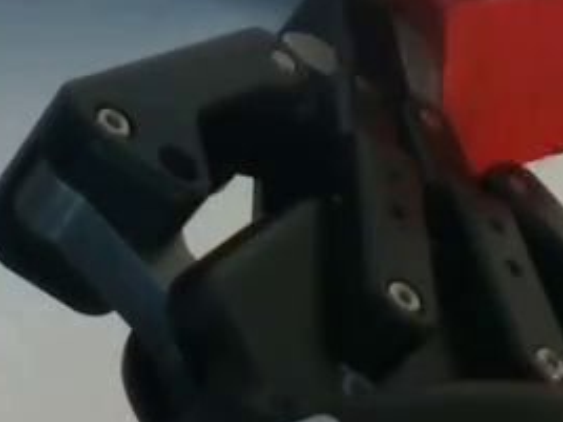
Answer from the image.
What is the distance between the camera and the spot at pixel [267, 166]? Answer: That's 19.5 centimeters.
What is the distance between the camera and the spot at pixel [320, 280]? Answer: That's 15.8 centimeters.
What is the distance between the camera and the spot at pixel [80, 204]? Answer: That's 15.9 centimeters.
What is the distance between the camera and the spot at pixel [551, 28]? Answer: That's 22.8 centimeters.
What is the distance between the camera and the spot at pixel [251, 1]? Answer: That's 28.4 centimeters.
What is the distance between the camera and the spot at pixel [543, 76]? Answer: That's 23.7 centimeters.
